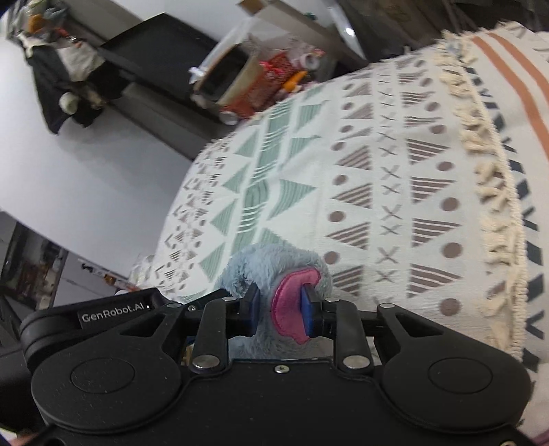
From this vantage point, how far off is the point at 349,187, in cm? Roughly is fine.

28

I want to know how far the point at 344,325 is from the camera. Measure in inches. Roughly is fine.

3

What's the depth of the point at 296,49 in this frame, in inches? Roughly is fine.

22

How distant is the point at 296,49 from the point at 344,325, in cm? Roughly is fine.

68

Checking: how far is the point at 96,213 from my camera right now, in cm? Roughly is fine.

122

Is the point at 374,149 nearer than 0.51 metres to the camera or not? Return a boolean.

True

